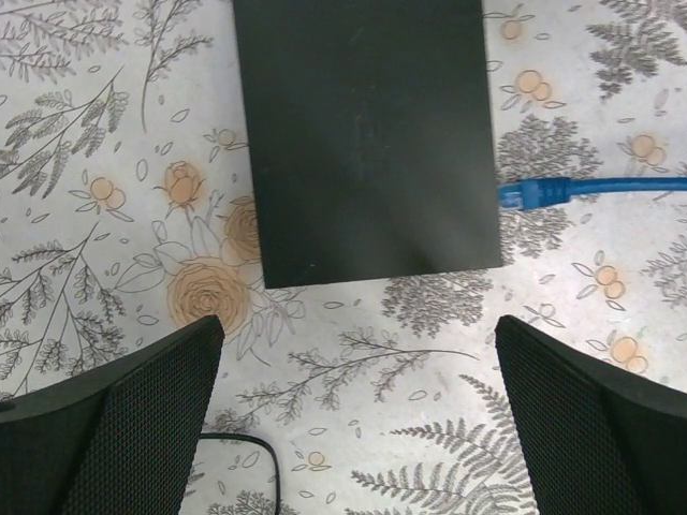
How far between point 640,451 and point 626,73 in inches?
7.53

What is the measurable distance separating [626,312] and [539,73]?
118 millimetres

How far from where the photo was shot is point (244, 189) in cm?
21.7

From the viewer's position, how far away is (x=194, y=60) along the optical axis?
8.41 inches

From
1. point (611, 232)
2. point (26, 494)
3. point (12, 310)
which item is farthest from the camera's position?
point (12, 310)

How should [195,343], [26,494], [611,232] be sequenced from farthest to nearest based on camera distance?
[611,232], [195,343], [26,494]

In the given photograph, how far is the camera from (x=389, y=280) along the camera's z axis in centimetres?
21.5

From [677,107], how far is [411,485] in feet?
0.709

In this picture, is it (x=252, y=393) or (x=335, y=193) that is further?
(x=252, y=393)

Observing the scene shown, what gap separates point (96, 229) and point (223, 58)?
100mm

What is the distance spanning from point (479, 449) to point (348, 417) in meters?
0.065

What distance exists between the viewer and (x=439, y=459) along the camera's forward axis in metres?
0.221

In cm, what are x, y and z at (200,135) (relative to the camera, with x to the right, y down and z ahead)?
(-6.6, -5.6, 21.6)

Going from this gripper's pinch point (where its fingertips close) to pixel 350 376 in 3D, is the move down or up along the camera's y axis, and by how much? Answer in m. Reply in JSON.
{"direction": "down", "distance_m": 0.036}

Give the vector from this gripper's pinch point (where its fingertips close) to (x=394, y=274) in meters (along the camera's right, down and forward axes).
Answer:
(0.015, -0.013, 0.040)

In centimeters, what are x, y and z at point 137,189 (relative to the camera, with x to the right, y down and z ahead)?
(-9.6, -3.2, 22.0)

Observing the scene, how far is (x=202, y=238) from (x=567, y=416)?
17.4cm

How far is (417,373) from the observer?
0.715 feet

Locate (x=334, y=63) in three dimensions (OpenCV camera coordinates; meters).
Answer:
(-0.004, -0.077, 0.185)

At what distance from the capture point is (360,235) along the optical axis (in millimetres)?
189

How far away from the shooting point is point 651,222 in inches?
8.06

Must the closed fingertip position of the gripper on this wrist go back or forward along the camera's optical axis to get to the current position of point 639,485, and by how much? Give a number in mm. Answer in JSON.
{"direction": "back", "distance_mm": 79}

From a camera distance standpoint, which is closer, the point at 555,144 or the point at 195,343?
the point at 195,343

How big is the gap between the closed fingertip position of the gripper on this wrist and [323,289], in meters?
0.071

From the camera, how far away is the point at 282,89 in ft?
0.611

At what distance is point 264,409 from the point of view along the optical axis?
225mm
